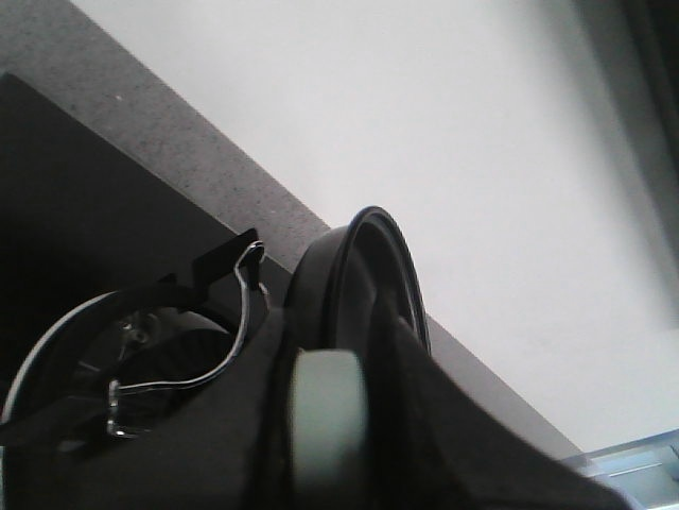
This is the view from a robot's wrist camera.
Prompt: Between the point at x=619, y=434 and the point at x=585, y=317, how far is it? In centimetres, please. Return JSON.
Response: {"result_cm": 49.5}

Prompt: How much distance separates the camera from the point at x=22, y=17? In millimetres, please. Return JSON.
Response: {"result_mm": 315}

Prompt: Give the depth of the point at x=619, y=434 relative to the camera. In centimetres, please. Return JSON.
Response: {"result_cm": 103.2}

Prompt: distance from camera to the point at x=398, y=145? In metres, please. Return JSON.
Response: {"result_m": 0.464}

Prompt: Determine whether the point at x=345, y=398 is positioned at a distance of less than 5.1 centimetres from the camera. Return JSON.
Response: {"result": false}

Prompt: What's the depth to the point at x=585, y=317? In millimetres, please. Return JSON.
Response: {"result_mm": 695}

